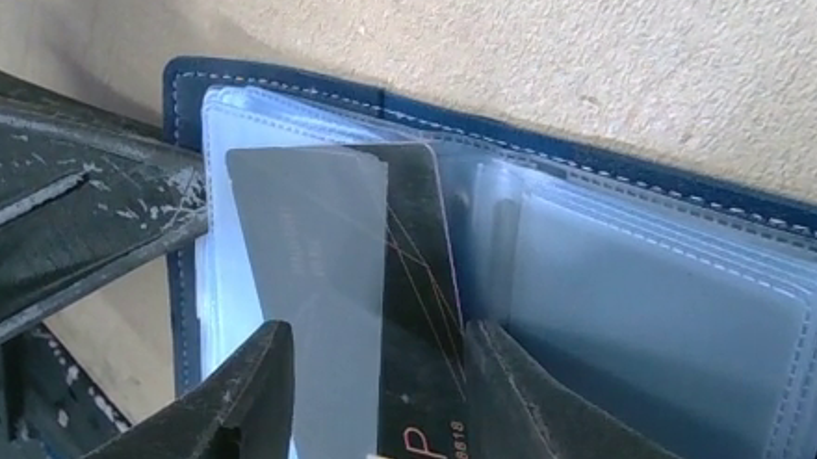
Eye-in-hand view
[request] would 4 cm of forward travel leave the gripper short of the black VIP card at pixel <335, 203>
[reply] No
